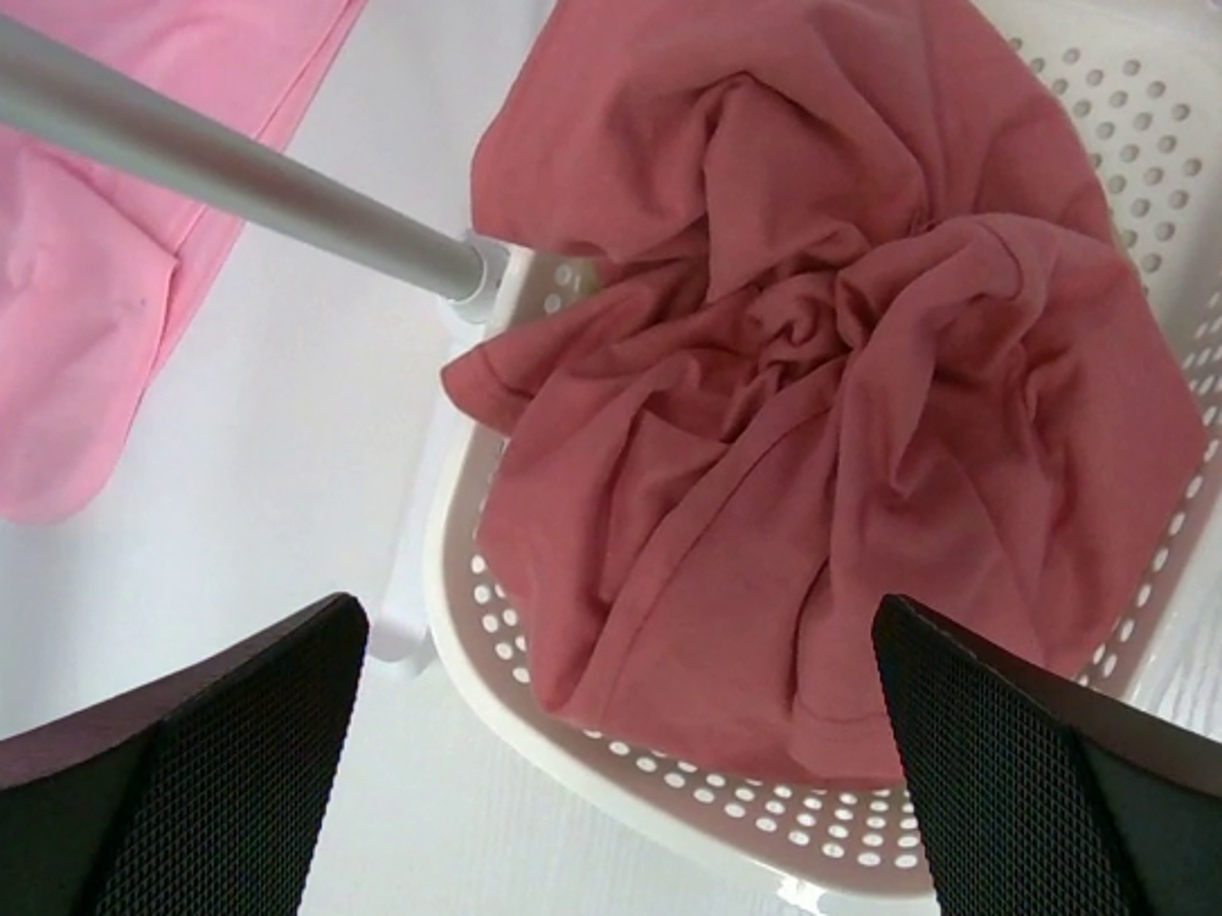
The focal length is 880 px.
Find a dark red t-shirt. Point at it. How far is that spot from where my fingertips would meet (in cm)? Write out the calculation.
Where the fingertips would meet: at (622, 601), depth ~ 14.9 cm
Dark red t-shirt: at (800, 383), depth ~ 25.5 cm
Ahead = object depth - fingertip depth = 25.5 - 14.9 = 10.6 cm
Right of the fingertips ~ 5.1 cm
Down from the fingertips ~ -5.1 cm
Total distance = sqrt(ahead**2 + right**2 + down**2) = sqrt(10.6**2 + 5.1**2 + (-5.1)**2) = 12.8 cm
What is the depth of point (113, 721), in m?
0.090
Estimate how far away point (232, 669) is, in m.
0.106
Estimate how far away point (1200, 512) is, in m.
0.246
